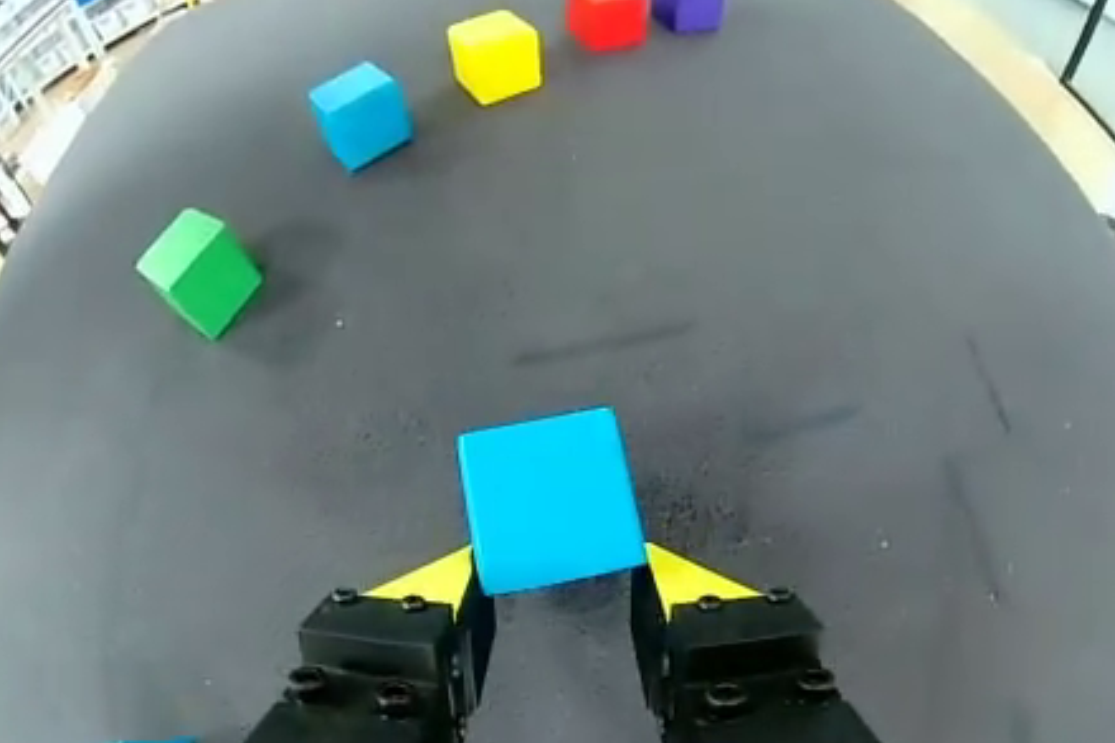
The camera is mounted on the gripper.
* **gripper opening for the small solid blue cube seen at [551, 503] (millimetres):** 32
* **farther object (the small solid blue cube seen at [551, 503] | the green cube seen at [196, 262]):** green cube
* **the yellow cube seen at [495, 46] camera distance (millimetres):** 195
